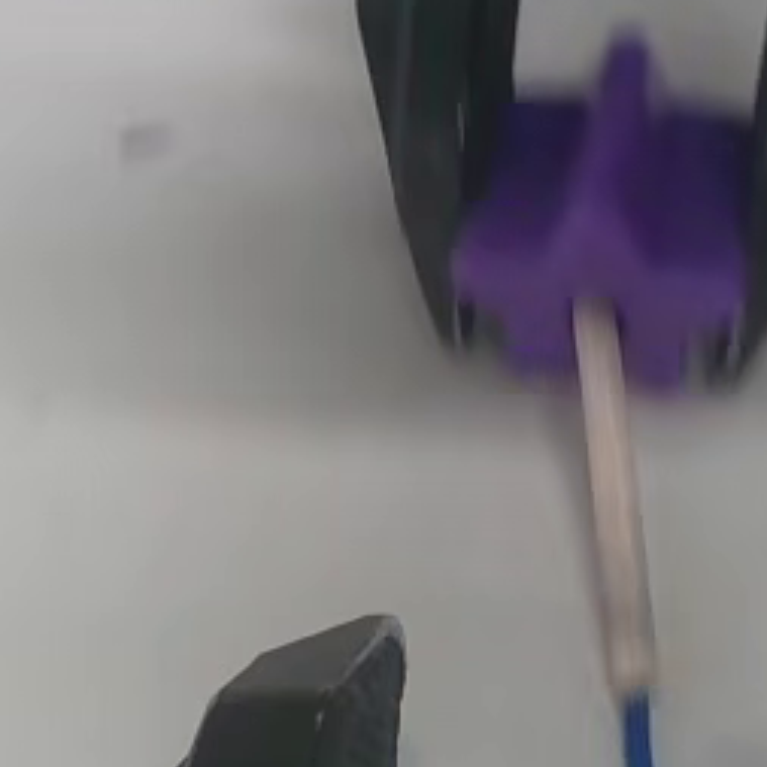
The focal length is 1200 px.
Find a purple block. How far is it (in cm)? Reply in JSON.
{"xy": [616, 192], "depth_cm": 13.3}
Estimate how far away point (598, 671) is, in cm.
13.2
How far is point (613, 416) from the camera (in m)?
0.140
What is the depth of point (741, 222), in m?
0.137
